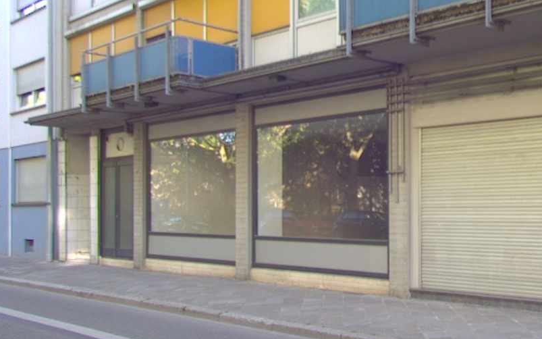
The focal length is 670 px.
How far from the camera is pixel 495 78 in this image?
907 centimetres

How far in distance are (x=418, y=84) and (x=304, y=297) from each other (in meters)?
3.78

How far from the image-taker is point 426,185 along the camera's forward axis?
10.1 metres

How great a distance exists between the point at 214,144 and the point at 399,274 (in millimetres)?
7465

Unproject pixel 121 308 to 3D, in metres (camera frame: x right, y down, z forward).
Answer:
(-2.42, 2.25, 11.59)

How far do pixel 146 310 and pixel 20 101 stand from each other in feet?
44.0

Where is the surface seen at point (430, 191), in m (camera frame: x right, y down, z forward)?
(2.41, 0.32, 9.98)

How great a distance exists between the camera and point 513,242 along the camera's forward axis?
29.0 ft

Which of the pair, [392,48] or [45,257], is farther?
[45,257]

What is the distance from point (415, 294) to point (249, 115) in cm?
511

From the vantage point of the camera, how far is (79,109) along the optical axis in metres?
16.8

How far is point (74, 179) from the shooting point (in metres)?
19.7

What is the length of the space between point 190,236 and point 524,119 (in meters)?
8.27

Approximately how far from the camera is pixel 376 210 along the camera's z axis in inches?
849

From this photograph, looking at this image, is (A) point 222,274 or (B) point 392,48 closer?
(B) point 392,48

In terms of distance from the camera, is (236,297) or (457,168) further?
(236,297)

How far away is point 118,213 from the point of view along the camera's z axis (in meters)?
17.4

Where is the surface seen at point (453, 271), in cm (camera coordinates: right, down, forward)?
(269, 147, 962)

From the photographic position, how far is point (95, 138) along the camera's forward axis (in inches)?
717

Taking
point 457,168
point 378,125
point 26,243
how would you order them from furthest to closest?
point 26,243, point 378,125, point 457,168

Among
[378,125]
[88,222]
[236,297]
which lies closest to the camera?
[236,297]

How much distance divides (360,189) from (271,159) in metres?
8.06

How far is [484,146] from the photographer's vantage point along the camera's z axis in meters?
9.24
